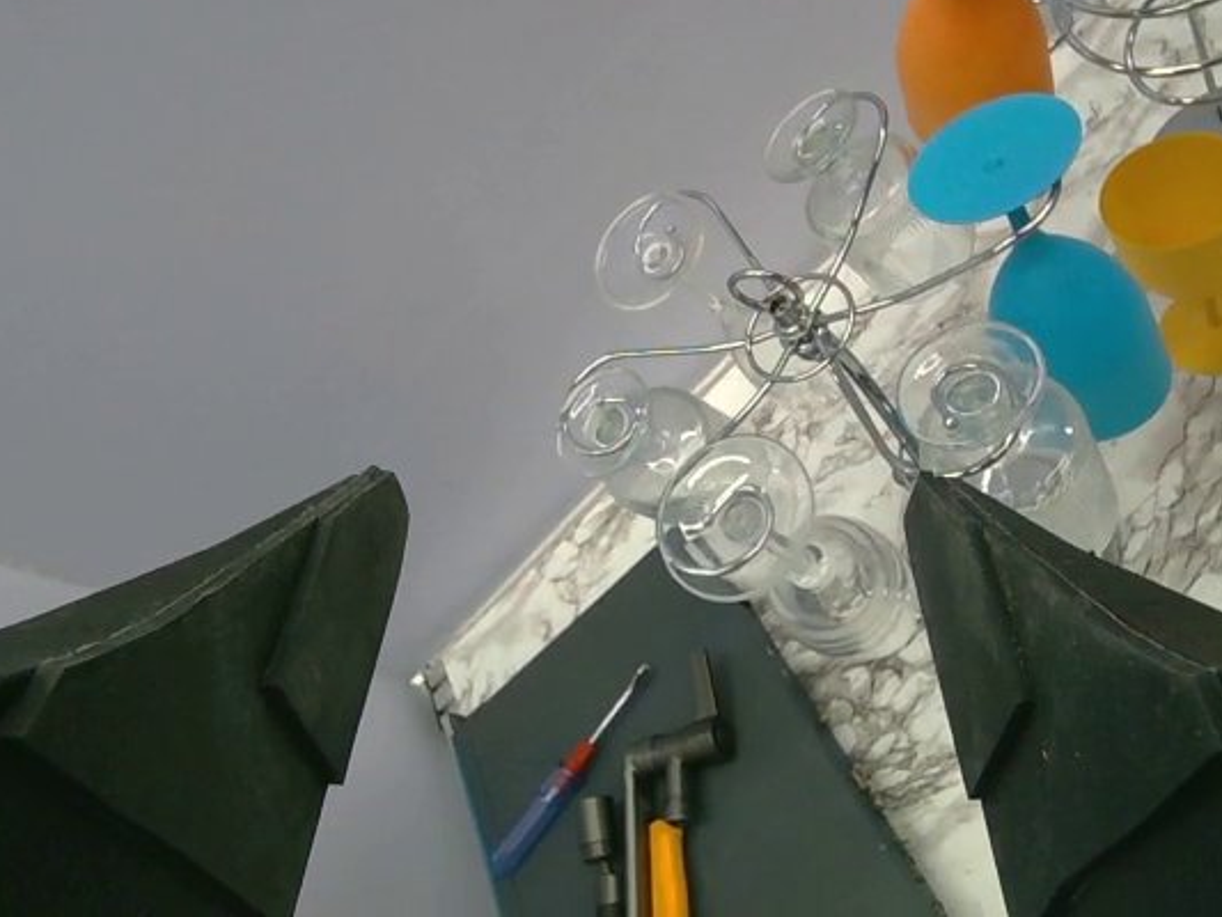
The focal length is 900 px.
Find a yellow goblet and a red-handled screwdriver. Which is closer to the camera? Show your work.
Yellow goblet: at (1179, 205), depth ≈ 54.9 cm
Red-handled screwdriver: at (558, 789), depth ≈ 68.7 cm
Compare the depths: 54.9 < 68.7
Closer to the camera: yellow goblet
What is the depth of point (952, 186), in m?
0.389
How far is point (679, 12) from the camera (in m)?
0.690
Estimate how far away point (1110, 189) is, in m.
0.554
